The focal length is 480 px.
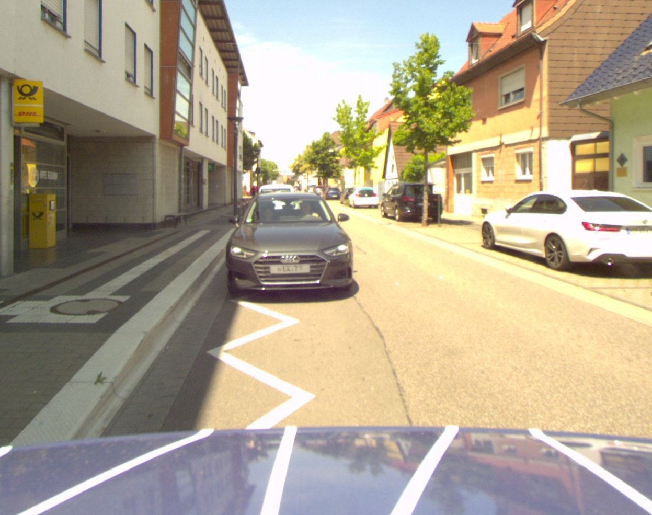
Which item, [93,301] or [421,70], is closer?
[93,301]

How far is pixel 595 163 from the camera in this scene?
645 inches

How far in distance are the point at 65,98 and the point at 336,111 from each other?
2860 cm

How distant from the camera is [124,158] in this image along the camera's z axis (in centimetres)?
1454

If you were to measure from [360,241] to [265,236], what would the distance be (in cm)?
731

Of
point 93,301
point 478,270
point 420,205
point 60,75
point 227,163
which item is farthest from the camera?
point 227,163

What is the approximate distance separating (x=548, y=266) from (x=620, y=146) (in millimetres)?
7150

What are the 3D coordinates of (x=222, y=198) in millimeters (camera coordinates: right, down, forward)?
(-7759, -4415, 34564)

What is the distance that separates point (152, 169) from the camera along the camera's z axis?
1467 cm

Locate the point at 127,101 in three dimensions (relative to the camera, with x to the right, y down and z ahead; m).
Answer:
(-5.21, -4.05, 11.61)

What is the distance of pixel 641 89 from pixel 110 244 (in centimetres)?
1373

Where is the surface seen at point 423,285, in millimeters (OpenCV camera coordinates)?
(1582, 413, 8185)

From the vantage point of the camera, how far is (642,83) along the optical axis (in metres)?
11.5

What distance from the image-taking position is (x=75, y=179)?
14.5 metres

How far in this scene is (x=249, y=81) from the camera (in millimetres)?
45255

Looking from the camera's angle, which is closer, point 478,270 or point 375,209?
point 478,270

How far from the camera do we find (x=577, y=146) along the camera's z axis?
670 inches

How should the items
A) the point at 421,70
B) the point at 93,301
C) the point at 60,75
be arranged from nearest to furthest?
the point at 93,301, the point at 60,75, the point at 421,70

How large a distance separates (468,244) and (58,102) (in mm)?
10655

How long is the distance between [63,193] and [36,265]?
2.58 m

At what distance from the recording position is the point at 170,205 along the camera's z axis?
16.6 meters

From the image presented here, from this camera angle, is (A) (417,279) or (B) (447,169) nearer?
(A) (417,279)

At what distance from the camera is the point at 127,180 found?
14667 mm
